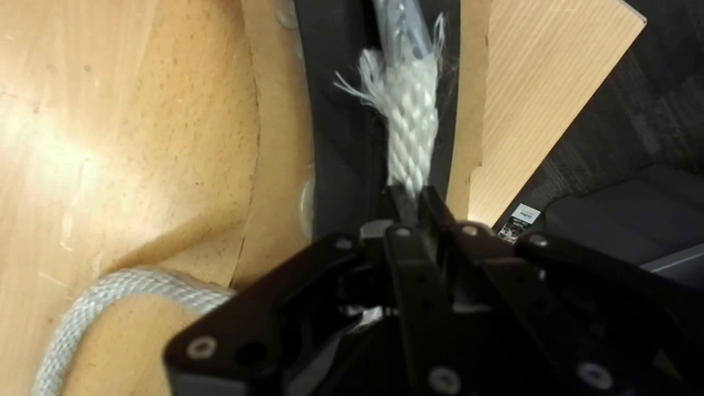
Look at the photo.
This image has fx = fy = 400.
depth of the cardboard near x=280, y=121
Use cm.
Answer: About 19.4 cm.
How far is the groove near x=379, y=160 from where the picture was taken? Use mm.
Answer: Its depth is about 184 mm.
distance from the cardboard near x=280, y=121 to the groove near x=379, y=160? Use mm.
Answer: About 52 mm.
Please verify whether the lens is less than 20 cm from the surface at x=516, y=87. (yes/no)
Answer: no
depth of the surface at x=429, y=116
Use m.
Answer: Somewhere near 0.153 m.
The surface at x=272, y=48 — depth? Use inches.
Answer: Approximately 7.0 in.
